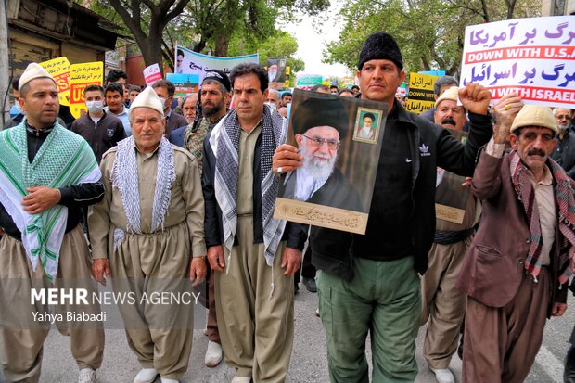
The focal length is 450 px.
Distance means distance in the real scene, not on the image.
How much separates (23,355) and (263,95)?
2366 mm

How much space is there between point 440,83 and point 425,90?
12.6 feet

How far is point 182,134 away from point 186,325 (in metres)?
1.90

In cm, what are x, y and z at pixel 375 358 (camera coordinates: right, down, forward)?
(49, 94, 257)

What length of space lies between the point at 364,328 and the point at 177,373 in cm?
149

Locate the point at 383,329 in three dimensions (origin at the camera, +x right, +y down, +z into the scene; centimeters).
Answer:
(52, 75, 247)

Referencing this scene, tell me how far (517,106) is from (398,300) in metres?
1.16

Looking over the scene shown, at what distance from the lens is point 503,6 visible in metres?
19.5

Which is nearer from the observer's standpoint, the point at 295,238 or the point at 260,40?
the point at 295,238

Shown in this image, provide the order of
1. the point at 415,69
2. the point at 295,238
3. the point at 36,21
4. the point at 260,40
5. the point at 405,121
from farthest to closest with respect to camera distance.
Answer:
the point at 415,69
the point at 260,40
the point at 36,21
the point at 295,238
the point at 405,121

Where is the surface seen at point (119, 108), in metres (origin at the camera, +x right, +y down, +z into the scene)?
(-2.24, -1.11, 6.06)

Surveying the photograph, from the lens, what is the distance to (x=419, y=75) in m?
8.21

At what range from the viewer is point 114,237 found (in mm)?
3188

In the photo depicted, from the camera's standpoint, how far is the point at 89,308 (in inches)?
126

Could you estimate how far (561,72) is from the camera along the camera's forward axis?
7.84ft

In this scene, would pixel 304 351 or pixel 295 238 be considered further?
pixel 304 351

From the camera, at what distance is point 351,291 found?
2479 millimetres

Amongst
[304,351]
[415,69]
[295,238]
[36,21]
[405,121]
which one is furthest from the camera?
[415,69]

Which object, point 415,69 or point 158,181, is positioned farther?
point 415,69

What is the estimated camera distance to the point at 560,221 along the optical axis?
2.57m

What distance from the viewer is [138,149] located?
3.19 meters

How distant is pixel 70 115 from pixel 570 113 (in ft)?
21.2

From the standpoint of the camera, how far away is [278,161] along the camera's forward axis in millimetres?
2207
